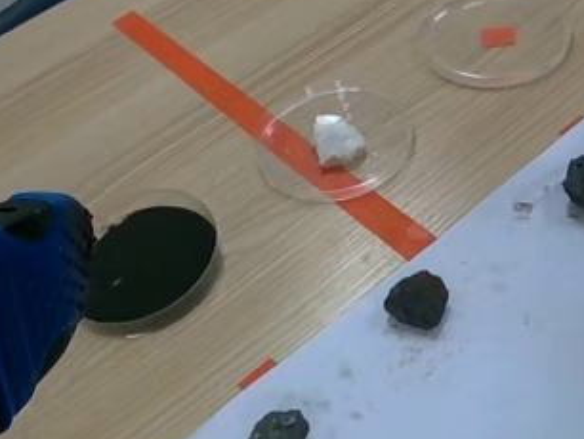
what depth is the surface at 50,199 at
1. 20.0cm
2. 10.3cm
2. 10.3cm
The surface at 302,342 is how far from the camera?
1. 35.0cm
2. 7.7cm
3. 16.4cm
1. 35.0cm
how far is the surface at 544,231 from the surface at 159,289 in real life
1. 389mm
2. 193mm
2. 193mm
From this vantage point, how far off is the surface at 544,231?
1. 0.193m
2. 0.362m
2. 0.362m
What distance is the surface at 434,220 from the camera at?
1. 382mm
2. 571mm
1. 382mm
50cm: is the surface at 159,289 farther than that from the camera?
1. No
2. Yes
1. No
